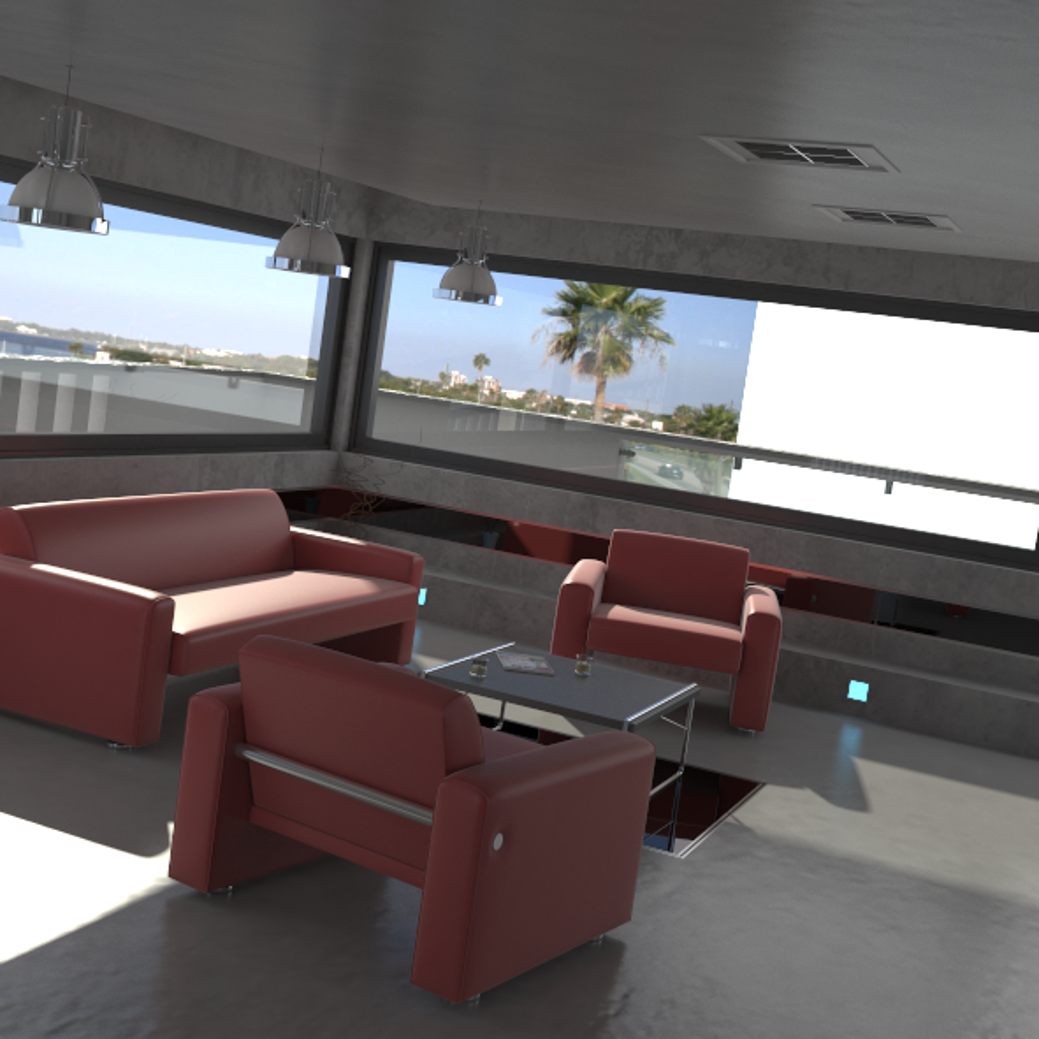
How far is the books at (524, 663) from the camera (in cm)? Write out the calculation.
Edge pixels: (498, 659), (550, 665)
Actual size ≈ 24.4 cm
Apparent size = √((550 - 498)² + (665 - 659)²) = 52 px
Focal length ≈ 1560 px
Distance = focal length · actual size / apparent size = 1560 · 24.4 / 52 = 732.0 cm
